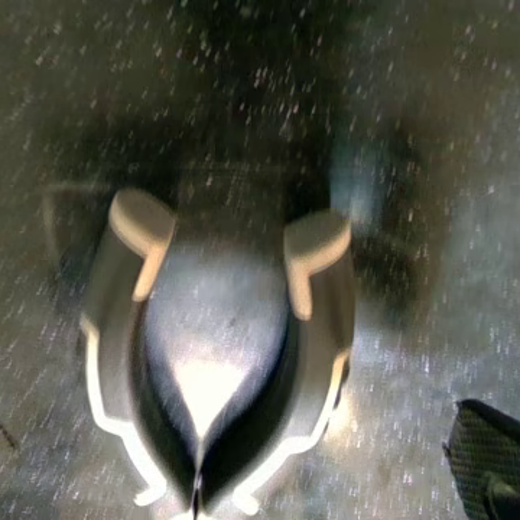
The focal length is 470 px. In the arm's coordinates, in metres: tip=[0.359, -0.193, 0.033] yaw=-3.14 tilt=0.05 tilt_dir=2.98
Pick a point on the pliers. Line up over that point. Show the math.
Pliers: pixel (106, 340)
Spot straight below the gripper: (213, 363)
Error right in the picture ≈ -0.023 m
Error up in the picture ≈ 0.015 m
Picture right, in the arm's axes = (cos(yaw), sin(yaw)) = (cos(-3.14), sin(-3.14)) = (-1.000, -0.002)
Picture up, in the arm's axes = (-sin(yaw), cos(yaw)) = (0.002, -1.000)
Move = error right × picture right + error up × picture up = -0.023 × (-1.000, -0.002) + 0.015 × (0.002, -1.000) = (0.023, -0.015) m
Goal = tip + move = (0.359, -0.193) + (0.023, -0.015) = (0.382, -0.208) m
Distance to move = √(0.023² + (-0.015)²) = 0.027 m
Lined up before the move (within 0.02 m)? 0.027 ≥ 0.02, so no
